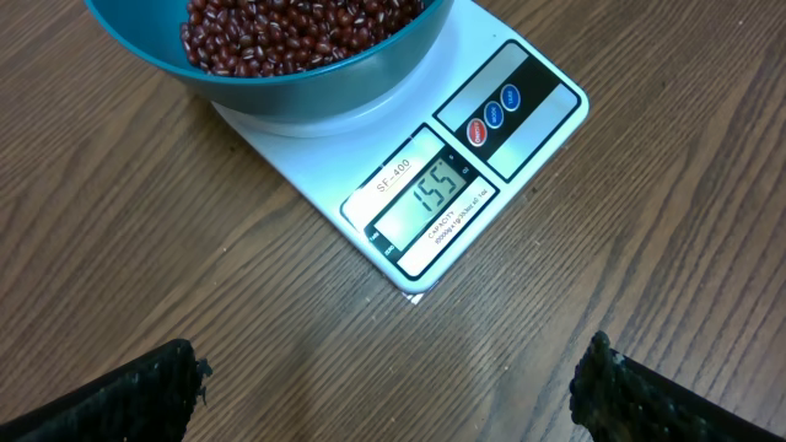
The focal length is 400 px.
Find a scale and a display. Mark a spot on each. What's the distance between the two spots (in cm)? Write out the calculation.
Scale: pixel (410, 167), depth ≈ 21.4 cm
Display: pixel (424, 198), depth ≈ 21.2 cm
Gap across the image ≈ 1.8 cm
Depth gap = 21.4 − 21.2 = 0.2 cm
Straight-line distance = √(gap across the image² + depth gap²) = √(1.8² + 0.2²) = 1.8 cm
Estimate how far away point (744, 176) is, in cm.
22.4
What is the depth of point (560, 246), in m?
0.219
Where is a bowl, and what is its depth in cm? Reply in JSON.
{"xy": [310, 96], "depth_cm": 15.6}
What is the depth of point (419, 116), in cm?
21.9
